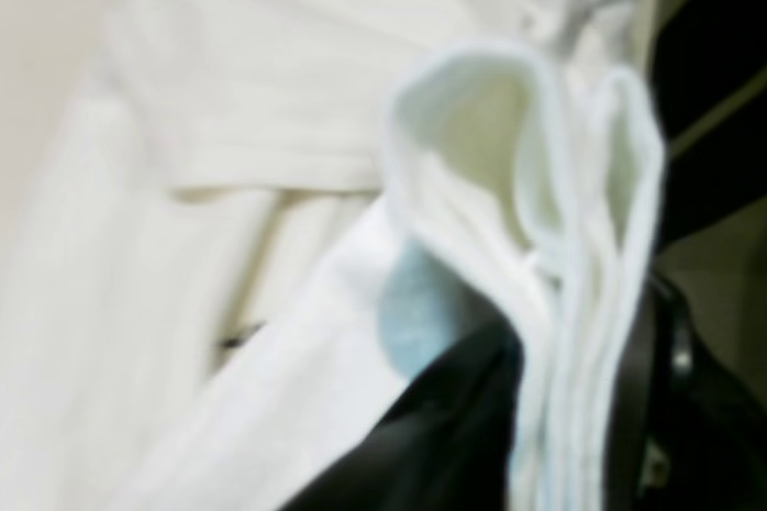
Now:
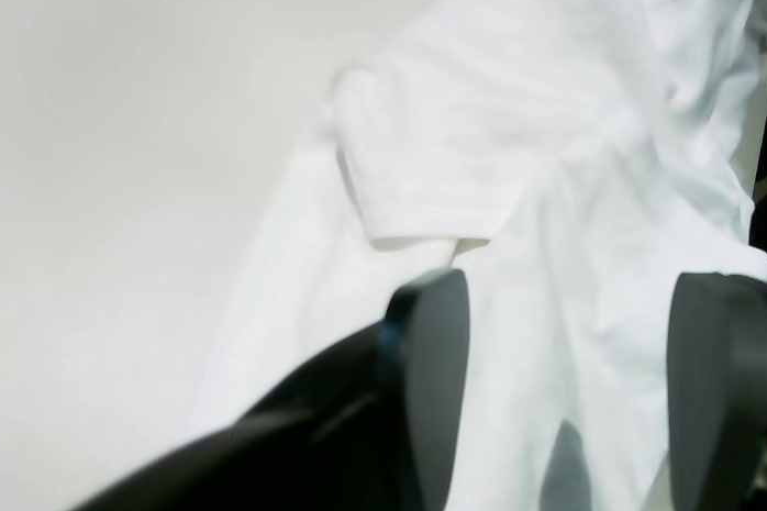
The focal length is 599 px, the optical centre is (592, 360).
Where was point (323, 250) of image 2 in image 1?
[117, 206]
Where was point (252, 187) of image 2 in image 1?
[21, 138]
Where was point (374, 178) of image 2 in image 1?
[169, 121]
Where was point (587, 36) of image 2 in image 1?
out of view
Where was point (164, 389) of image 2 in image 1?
out of view
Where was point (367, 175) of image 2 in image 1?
[161, 118]
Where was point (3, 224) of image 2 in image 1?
out of view
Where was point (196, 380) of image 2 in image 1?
out of view
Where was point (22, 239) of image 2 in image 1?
out of view
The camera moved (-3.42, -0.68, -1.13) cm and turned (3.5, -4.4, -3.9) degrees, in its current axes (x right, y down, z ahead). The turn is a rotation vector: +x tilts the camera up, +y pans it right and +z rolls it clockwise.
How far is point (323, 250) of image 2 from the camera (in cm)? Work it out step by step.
Match in image 1: (117, 206)
Lens distortion: small
Corrected for the turn = (117, 206) rotated by (-3.5, 4.4, 3.9) degrees = (203, 223)
Shift in x = 203 - 323 = -120 px
Pixels from centre = 203 - 592 = -389 px
Depth = (focal length · move right - pixels from centre · move ahead) / shift = (599 · (-3.42) - (-389) · (-1.13)) / (-120) = (-2048.58 - 439.57) / (-120) = -2488.15 / (-120) = 20.7 cm
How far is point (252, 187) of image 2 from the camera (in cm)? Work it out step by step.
Match in image 1: (21, 138)
Lens distortion: too large to triangulate
Depth by eye ≈ 19.6 cm
